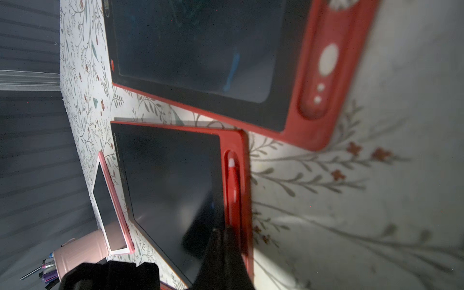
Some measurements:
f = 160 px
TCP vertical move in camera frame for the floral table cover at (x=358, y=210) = up
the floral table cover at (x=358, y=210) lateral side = right
